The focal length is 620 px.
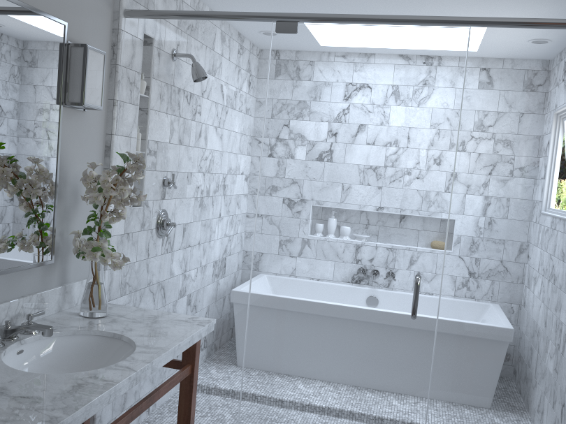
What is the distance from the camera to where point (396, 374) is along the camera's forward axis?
18.2ft

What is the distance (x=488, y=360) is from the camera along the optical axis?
5.61 meters

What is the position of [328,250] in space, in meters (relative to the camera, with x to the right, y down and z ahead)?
(0.49, 0.42, 6.72)

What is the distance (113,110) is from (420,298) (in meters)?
4.35

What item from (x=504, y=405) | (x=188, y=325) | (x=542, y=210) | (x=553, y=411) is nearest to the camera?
(x=188, y=325)

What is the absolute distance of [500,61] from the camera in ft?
24.5

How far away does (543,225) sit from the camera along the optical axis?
6.34 metres

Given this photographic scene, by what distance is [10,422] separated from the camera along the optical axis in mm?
1515

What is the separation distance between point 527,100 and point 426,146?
132 cm

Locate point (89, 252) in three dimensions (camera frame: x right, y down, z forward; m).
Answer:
(-0.79, 0.17, 2.50)

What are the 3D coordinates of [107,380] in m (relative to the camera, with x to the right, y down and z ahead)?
(-0.54, 0.52, 1.87)

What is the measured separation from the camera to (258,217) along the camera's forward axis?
7.08 meters

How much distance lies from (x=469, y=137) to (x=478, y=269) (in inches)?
61.4

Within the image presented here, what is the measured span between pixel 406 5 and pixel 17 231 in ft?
8.08

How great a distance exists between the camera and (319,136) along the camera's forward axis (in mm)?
7313

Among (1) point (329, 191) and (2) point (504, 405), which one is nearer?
(2) point (504, 405)

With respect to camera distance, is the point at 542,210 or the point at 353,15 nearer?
the point at 353,15

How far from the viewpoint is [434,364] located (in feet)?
18.2

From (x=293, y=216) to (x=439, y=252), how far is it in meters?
1.63

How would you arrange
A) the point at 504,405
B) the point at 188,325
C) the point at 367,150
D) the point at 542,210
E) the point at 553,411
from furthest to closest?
the point at 367,150 → the point at 542,210 → the point at 504,405 → the point at 553,411 → the point at 188,325

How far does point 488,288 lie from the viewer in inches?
255

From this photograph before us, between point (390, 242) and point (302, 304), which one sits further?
point (390, 242)

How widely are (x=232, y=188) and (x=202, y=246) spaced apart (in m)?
0.95
